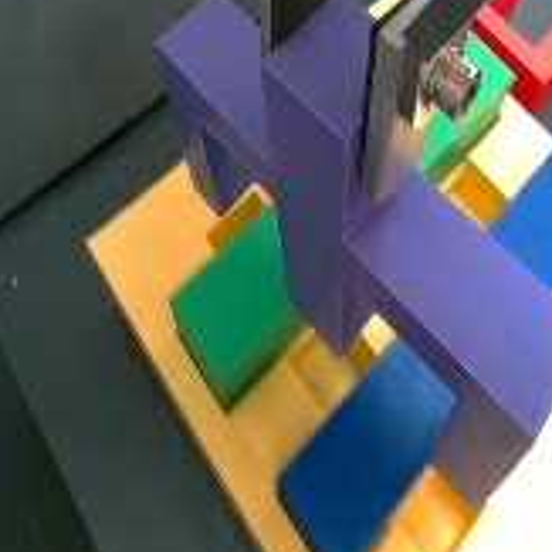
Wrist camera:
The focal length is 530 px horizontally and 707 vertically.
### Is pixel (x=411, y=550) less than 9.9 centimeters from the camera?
No.

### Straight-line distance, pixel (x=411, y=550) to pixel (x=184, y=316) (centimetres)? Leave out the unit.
11.8

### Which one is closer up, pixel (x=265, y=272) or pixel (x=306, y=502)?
pixel (x=306, y=502)

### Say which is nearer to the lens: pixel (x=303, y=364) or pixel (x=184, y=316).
pixel (x=184, y=316)

